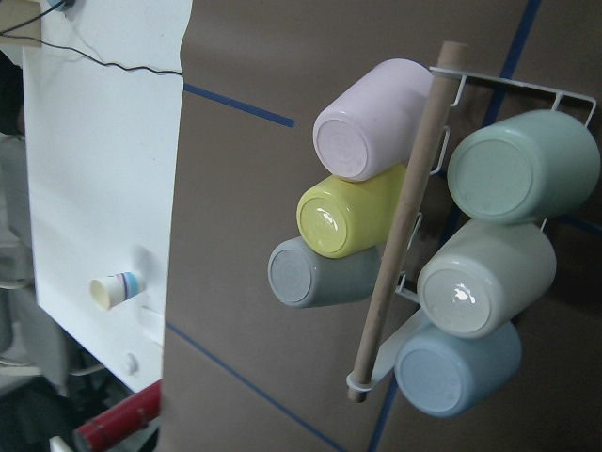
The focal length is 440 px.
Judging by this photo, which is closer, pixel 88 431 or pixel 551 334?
pixel 551 334

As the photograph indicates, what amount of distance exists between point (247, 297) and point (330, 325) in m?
0.139

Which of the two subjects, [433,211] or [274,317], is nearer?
[433,211]

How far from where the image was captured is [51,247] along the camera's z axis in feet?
3.912

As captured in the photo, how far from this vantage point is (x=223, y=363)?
696 mm

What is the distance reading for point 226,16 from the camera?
0.535 m

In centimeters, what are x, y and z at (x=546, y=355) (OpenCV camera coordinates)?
(22.8, 11.8, 40.7)

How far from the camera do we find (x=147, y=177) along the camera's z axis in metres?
0.869

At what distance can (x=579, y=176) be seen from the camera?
262 millimetres

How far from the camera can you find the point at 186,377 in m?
0.765

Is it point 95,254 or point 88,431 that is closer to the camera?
point 88,431

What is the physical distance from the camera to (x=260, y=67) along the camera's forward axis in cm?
52.2

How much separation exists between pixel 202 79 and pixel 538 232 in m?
0.452

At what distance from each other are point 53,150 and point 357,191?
99.4 centimetres

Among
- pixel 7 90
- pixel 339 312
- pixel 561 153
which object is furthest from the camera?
pixel 7 90

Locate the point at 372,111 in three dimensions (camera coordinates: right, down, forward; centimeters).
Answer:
(4.8, -7.9, 29.5)

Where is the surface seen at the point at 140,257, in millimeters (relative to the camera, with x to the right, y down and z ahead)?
(-348, 63, 948)

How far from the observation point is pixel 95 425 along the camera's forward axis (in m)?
0.815

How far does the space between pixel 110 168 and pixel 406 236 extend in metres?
0.824

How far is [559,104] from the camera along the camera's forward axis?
1.167 feet

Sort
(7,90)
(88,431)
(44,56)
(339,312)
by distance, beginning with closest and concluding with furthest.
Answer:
(339,312), (88,431), (44,56), (7,90)

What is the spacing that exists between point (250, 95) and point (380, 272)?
33.6 centimetres

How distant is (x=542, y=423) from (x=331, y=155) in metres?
0.340
